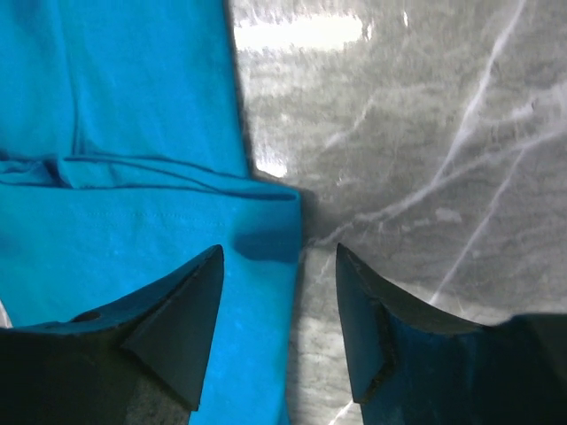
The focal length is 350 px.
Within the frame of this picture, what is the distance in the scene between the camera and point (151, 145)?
152 millimetres

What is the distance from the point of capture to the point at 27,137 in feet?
0.557

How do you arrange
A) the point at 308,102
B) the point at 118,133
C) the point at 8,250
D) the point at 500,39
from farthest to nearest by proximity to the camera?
the point at 8,250
the point at 118,133
the point at 308,102
the point at 500,39

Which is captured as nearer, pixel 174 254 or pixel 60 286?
pixel 174 254

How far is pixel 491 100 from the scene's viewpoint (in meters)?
0.106

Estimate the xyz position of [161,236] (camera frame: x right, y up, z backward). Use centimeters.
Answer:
(-6.2, -1.3, -16.8)

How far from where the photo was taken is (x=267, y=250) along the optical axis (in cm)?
15.4

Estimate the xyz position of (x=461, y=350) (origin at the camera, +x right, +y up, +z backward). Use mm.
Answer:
(21, -18, -43)

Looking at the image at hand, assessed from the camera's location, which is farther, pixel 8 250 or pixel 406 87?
pixel 8 250

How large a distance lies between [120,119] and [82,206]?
0.168 feet

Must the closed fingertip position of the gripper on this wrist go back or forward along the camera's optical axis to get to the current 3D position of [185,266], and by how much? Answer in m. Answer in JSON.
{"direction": "back", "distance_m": 0.033}

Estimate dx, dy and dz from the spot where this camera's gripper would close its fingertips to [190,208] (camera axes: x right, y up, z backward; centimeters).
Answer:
(-4.0, 1.9, -0.8)

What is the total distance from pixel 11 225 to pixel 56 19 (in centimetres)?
11.7

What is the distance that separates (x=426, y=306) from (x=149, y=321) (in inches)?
2.47

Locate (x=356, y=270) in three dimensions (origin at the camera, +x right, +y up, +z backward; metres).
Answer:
(0.021, -0.019, -0.109)

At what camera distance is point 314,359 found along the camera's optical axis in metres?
0.185

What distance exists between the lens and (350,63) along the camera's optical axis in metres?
0.116

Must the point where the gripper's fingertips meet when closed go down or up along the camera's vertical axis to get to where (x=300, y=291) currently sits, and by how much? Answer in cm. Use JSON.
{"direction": "down", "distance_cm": 2.1}

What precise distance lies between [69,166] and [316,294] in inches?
5.09

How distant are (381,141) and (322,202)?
0.114 feet

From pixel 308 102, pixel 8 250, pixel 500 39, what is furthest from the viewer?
pixel 8 250

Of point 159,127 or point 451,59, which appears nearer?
point 451,59

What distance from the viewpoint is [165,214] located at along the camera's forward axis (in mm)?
162

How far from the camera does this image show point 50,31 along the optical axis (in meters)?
0.142

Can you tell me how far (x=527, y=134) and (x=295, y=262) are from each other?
0.097 meters

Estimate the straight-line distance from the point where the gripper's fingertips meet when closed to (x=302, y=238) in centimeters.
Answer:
1.3

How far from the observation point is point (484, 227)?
0.405ft
